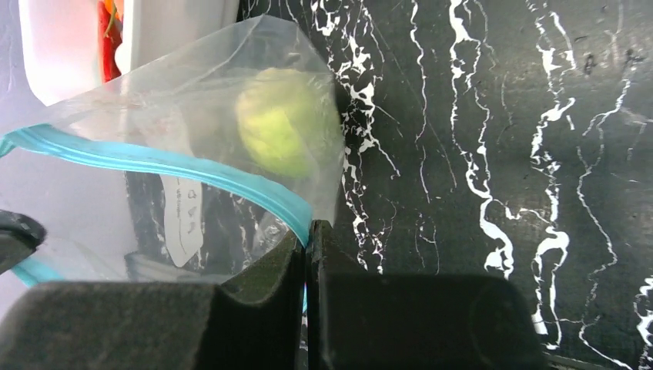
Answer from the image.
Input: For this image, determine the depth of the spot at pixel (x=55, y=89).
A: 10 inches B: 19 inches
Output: B
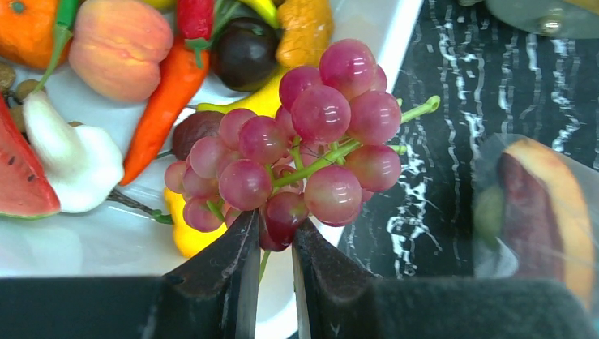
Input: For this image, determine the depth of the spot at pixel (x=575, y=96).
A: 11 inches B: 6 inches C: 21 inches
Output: C
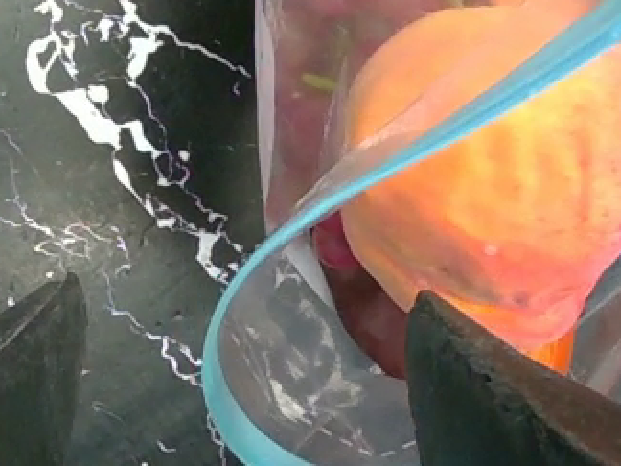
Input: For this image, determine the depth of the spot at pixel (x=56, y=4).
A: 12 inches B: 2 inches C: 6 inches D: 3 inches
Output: A
